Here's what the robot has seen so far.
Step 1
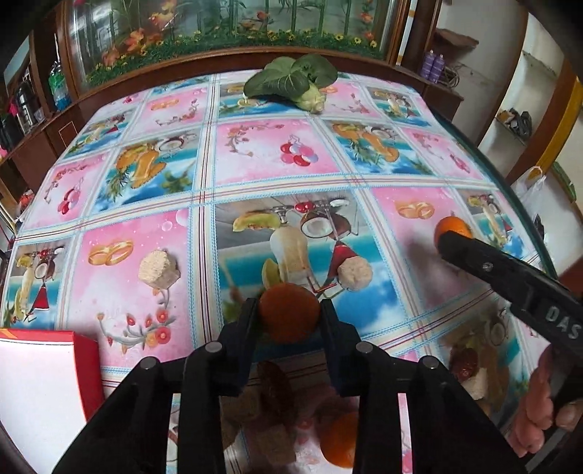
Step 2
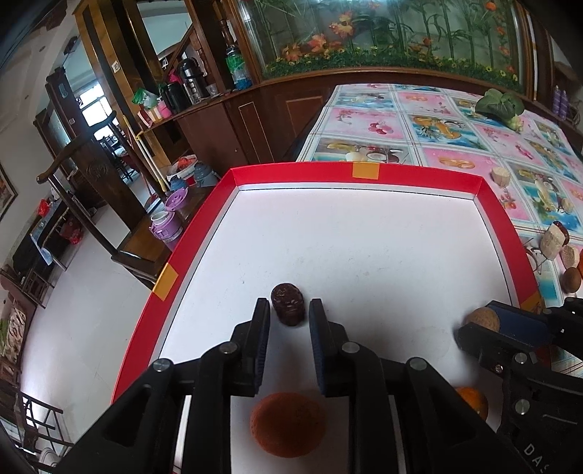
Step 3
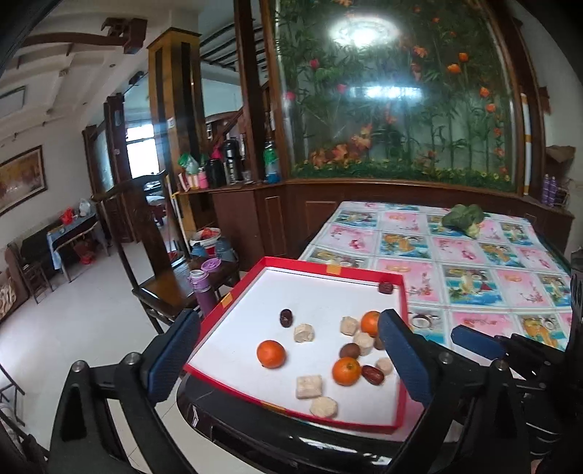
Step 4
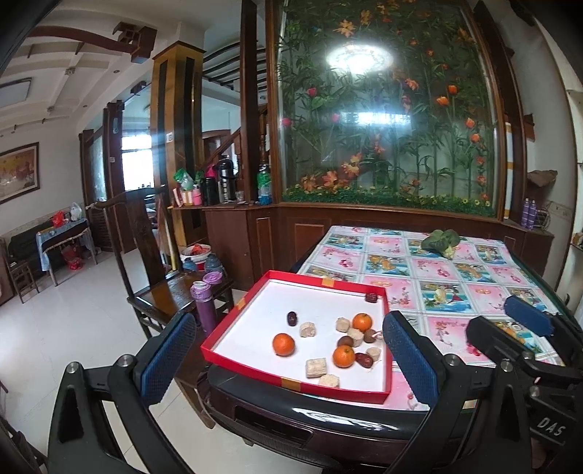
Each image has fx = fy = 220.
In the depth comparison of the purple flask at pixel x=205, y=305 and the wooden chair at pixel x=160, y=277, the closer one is the purple flask.
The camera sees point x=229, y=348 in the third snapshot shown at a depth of 26.8 cm.
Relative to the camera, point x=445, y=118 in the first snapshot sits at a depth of 37.9 cm.
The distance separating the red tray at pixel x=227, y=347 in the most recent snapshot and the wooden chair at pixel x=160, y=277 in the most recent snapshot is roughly 95.3 cm.
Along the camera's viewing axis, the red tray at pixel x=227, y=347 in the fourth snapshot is 31.3 cm out.
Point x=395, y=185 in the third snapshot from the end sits 18.9 cm from the camera.
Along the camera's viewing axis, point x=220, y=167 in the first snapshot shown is 20.7 cm out.
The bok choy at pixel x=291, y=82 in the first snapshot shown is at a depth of 25.9 cm.
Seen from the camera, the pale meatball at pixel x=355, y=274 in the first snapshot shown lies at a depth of 14.1 cm.
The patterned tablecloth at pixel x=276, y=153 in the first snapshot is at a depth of 22.4 cm.
